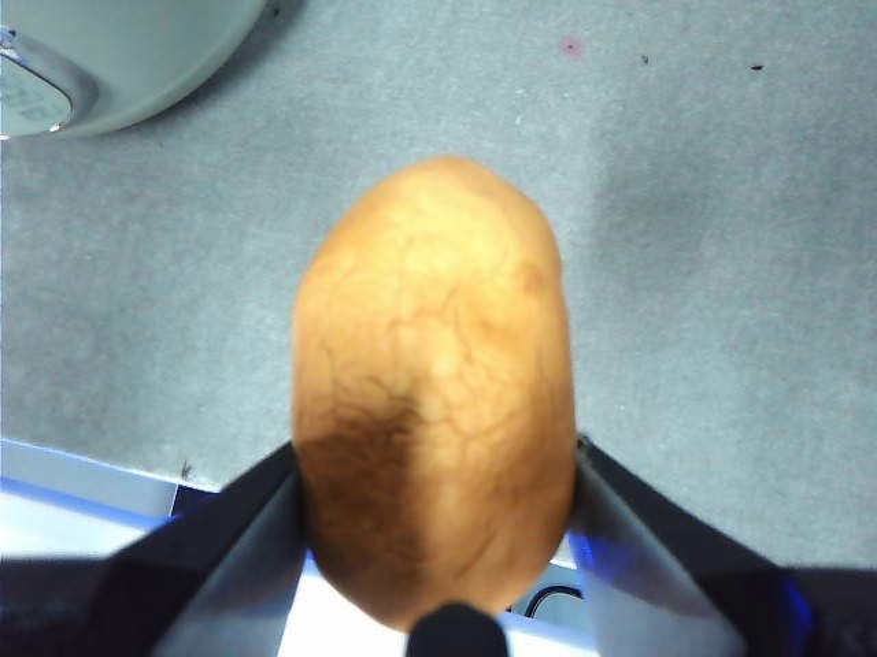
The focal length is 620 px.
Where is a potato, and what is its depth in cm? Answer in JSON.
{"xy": [432, 385], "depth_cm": 9.1}
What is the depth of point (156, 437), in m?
0.329
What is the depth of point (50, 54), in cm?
25.0
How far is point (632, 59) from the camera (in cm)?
31.2
